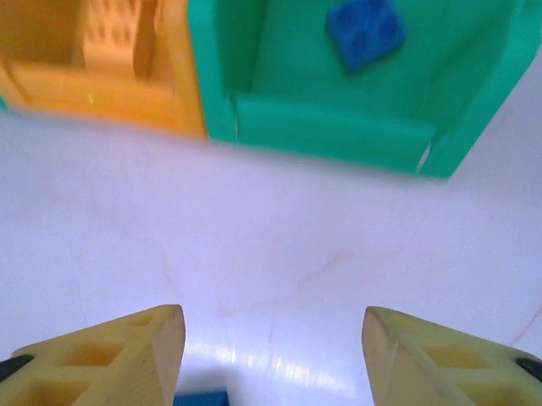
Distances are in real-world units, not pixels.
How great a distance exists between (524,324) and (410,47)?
16.6 cm

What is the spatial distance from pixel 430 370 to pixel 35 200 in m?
0.25

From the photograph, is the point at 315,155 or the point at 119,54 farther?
the point at 119,54

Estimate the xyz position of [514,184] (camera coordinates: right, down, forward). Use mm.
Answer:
(134, -10, 180)

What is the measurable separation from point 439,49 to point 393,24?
3.2 centimetres

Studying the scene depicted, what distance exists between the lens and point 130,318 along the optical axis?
0.08m

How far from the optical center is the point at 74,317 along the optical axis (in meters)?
0.22

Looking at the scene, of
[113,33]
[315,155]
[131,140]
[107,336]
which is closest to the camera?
[107,336]

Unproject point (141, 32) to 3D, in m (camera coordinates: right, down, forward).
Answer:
(-0.073, -0.097, 0.188)

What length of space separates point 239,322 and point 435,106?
164 mm

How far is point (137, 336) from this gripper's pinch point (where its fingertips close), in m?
0.04

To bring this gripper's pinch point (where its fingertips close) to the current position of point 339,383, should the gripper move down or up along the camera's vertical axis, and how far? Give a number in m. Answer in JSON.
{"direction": "down", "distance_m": 0.074}

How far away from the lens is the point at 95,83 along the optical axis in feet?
0.54

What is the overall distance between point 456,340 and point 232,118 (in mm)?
125

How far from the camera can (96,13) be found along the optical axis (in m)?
0.19

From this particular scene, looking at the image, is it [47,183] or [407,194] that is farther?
[47,183]

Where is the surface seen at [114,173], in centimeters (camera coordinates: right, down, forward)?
(-10.0, -1.9, 21.5)

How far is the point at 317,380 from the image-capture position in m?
0.20

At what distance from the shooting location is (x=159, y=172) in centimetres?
21.0

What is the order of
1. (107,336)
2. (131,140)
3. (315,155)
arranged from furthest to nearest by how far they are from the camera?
(131,140) > (315,155) > (107,336)

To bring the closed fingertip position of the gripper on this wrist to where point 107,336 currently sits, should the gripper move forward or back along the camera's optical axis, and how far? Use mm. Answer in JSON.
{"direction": "back", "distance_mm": 21}

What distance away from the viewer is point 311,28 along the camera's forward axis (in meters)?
0.19

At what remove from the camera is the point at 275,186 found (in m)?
0.20

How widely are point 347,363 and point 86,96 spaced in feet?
0.68

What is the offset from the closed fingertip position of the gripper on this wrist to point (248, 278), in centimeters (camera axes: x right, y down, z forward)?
(-1.4, 1.3, 11.0)

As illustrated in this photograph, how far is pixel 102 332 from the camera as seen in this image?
7.4 centimetres

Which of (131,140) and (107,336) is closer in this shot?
(107,336)
